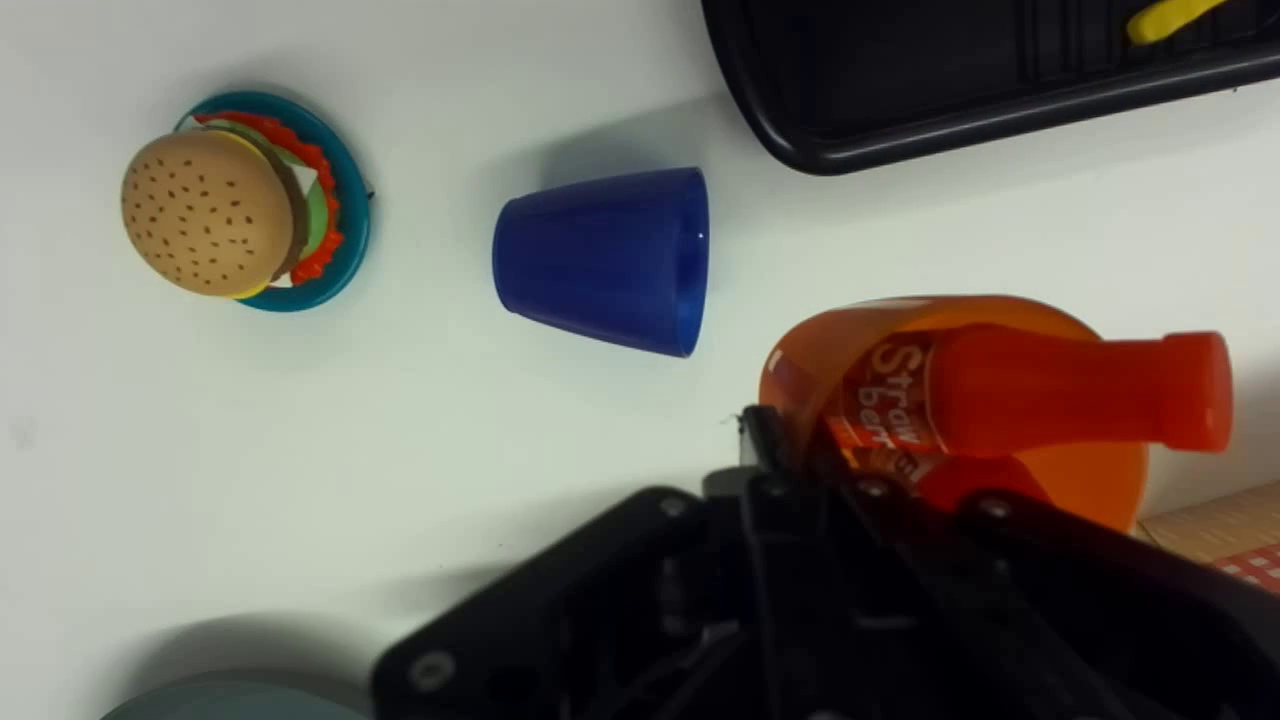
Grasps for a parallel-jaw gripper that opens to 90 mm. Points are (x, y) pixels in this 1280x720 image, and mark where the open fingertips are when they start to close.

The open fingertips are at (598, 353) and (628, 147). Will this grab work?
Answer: Yes

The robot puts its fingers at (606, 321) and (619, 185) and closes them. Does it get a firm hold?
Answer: No

